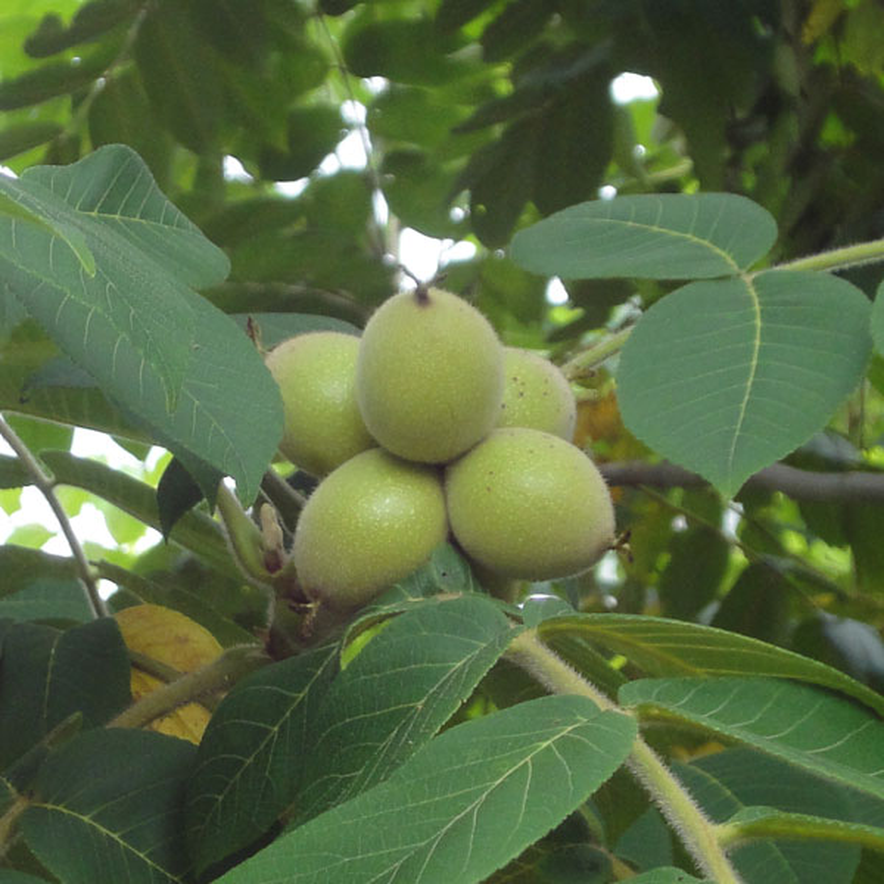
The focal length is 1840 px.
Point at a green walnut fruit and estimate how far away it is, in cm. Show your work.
Position in the image: (429, 376)
Endpoints: (426, 290), (432, 463)
Size in pixels = √((432 - 426)² + (463 - 290)²) = 173 px
Physical size ≈ 4.3 cm
Depth = focal length × physical size / size in pixels = 1840 × 4.3 / 173 = 45.7 cm
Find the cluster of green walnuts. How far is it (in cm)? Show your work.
Position in the image: (432, 454)
Endpoints: (267, 366), (612, 525)
Size in pixels = √((612 - 267)² + (525 - 366)²) = 380 px
Physical size ≈ 9.5 cm
Depth = focal length × physical size / size in pixels = 1840 × 9.5 / 380 = 46.0 cm
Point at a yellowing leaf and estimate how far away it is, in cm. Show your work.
Position in the image: (170, 651)
Endpoints: (151, 604), (193, 741)
Size in pixels = √((193 - 151)² + (741 - 604)²) = 143 px
Physical size ≈ 4.2 cm
Depth = focal length × physical size / size in pixels = 1840 × 4.2 / 143 = 54.0 cm
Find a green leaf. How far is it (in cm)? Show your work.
Position in the image: (650, 237)
Endpoints: (511, 246), (774, 229)
Size in pixels = √((774 - 511)² + (246 - 229)²) = 264 px
Physical size ≈ 7.1 cm
Depth = focal length × physical size / size in pixels = 1840 × 7.1 / 264 = 49.5 cm
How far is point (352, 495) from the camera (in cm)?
45.8
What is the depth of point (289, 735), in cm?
43.4
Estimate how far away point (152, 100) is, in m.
0.679
